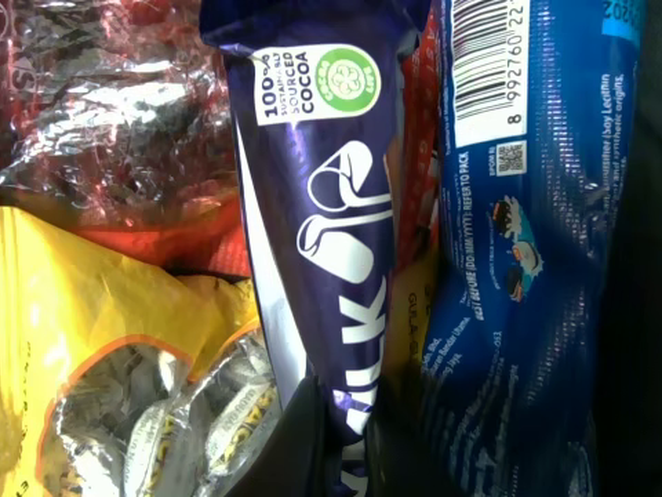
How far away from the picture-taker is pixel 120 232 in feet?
0.313

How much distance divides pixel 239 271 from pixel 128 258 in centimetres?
3.0

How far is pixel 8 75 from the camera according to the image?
0.087 metres

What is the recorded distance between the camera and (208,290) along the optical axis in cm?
11.7

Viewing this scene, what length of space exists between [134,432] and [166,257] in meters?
0.038

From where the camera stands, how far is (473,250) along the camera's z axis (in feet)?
0.295

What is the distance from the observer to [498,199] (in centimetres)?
8.5

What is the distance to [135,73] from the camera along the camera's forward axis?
89 millimetres

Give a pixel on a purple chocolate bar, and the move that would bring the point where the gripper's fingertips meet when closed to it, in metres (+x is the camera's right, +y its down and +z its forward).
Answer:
(322, 207), offset (-0.003, -0.041, -0.024)

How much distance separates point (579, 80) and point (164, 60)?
0.078m

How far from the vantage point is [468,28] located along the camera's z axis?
0.272 feet

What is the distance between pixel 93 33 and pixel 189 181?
3.4cm

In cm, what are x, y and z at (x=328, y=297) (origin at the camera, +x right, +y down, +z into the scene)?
(0.0, 0.8, 7.4)

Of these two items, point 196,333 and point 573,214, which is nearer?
point 573,214

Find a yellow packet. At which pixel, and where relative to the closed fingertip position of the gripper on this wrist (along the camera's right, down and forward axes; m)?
(82, 347), offset (-0.049, -0.015, -0.008)

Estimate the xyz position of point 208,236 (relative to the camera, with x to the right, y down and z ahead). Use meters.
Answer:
(-0.030, -0.003, 0.109)

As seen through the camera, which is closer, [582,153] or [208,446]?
[582,153]

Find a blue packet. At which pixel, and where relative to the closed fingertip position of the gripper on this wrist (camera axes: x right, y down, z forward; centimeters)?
[535, 207], offset (3.7, -4.2, -1.2)

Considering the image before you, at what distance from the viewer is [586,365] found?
8.2 centimetres

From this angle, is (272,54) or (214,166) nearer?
(272,54)
